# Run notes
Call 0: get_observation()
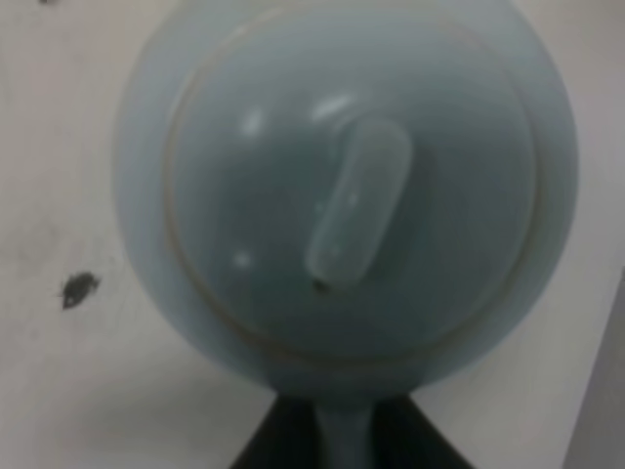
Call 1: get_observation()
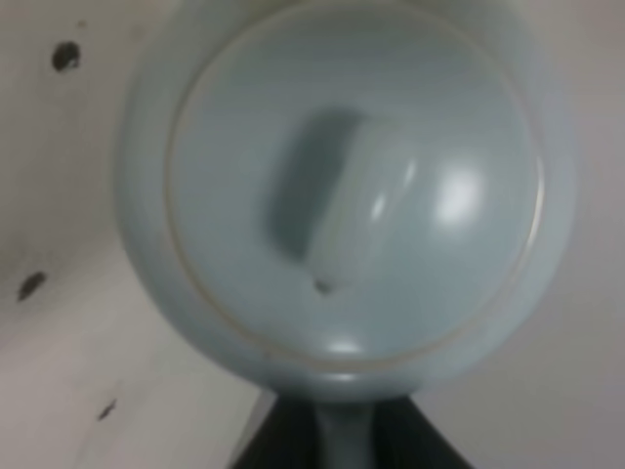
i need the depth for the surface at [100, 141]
Somewhere near 20.4 centimeters.

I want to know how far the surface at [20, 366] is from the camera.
That's 22.7 centimeters.

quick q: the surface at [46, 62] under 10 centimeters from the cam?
No

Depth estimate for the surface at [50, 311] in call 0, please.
16.9 centimeters or so.

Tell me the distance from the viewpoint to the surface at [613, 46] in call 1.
Roughly 36.7 centimeters.

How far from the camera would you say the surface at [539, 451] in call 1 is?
Roughly 47.1 centimeters.

